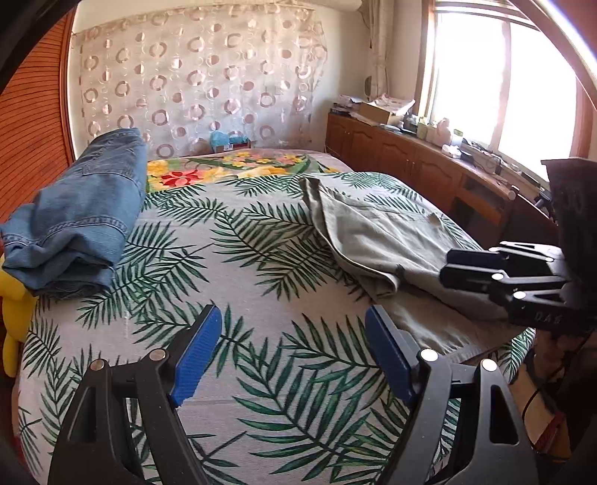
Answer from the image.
the point at (159, 322) compared to the point at (216, 426), nearer ... the point at (216, 426)
the point at (441, 339) compared to the point at (325, 99), nearer ... the point at (441, 339)
the point at (386, 288) compared to the point at (136, 325), nearer ... the point at (136, 325)
range the point at (136, 325) to the point at (159, 322) ... 2.5 centimetres
distance camera to the point at (426, 109) ... 143.8 centimetres
the point at (441, 339) to the point at (325, 99) dist ... 227.3 centimetres
